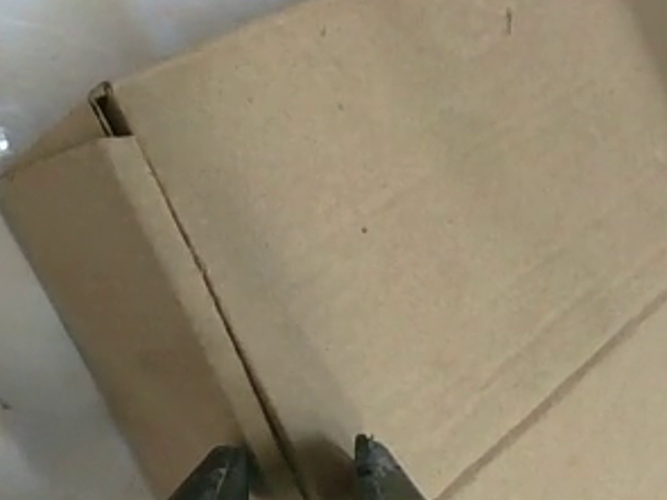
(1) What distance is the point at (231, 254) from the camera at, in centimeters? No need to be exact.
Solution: About 14 cm.
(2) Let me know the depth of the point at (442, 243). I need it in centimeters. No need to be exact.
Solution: The depth is 17 cm.
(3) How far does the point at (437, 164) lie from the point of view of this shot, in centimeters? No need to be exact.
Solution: Its depth is about 17 cm.
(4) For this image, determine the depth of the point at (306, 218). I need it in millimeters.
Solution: I'd estimate 149 mm.
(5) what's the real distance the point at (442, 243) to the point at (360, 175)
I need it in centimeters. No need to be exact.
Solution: 2 cm or so.
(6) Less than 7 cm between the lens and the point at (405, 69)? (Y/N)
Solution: N
